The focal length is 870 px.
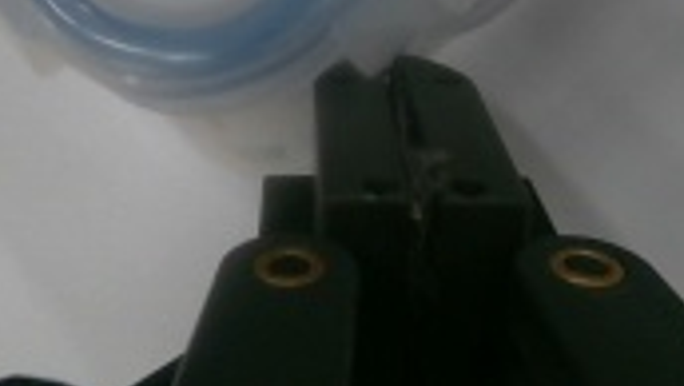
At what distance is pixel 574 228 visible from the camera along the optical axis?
12.3 cm

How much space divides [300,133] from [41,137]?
0.046m

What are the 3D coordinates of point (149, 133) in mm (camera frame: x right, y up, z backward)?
(-30, 9, -133)

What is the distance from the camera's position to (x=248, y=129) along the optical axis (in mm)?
126

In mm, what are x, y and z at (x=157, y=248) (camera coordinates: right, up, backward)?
(-27, -8, -128)

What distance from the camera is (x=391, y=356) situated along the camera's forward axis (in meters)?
0.080

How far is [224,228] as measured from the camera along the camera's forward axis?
127 millimetres

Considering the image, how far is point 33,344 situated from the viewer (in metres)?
0.125

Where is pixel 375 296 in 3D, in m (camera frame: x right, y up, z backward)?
(0.003, -0.009, -0.078)

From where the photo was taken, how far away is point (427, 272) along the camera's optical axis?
77 mm

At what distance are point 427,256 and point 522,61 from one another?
6.2 cm

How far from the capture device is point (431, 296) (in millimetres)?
78

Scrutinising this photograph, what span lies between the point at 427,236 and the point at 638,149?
2.39 inches

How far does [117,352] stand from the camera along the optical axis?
0.124 meters

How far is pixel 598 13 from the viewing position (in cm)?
13.1
